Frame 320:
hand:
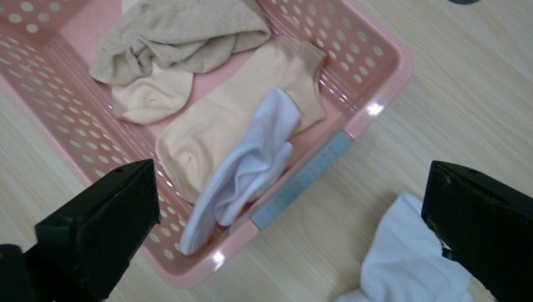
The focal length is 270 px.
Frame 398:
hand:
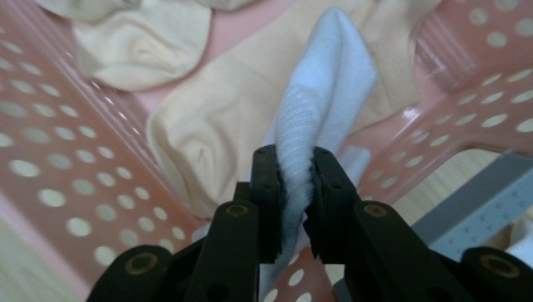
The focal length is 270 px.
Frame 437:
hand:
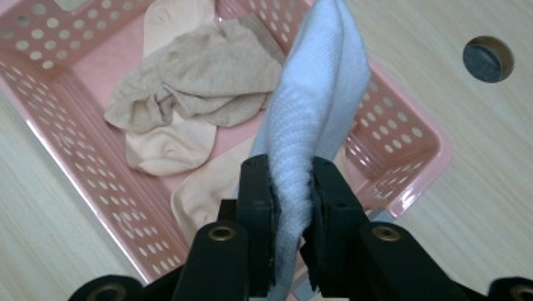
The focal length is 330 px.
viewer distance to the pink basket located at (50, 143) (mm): 217
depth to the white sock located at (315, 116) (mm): 104
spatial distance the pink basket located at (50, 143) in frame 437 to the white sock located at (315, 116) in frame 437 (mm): 197
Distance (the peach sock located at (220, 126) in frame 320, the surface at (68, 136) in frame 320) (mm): 118
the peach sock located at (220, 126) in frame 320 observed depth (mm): 256
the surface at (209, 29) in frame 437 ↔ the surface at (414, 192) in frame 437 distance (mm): 225
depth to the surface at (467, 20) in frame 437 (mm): 337
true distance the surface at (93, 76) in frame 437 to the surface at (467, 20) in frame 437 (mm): 372
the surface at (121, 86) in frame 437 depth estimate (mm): 303
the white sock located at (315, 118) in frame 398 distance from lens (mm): 100
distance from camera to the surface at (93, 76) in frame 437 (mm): 313
